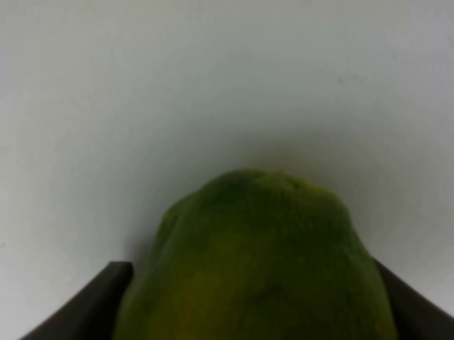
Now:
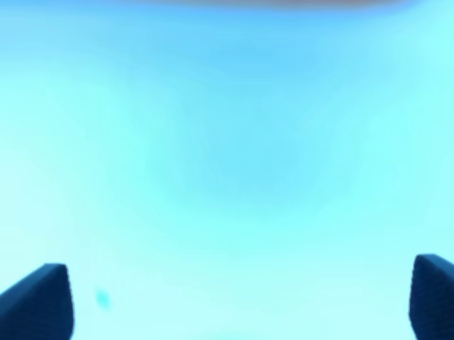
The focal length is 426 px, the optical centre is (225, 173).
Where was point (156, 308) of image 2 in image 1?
out of view
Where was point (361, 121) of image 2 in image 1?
out of view
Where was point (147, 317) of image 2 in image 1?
out of view
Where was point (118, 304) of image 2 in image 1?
out of view
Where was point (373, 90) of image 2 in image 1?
out of view
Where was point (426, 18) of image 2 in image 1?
out of view
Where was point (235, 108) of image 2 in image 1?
out of view
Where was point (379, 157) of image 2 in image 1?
out of view
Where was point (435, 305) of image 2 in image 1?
on the gripper
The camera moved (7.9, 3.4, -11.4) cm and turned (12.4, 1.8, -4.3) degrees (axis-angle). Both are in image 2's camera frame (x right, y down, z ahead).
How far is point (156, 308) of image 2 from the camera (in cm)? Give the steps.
Match in image 1: out of view, so can't triangulate
Estimated depth ~ 24.5 cm
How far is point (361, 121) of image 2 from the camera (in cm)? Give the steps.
Match in image 1: out of view, so can't triangulate
Estimated depth ~ 24.5 cm
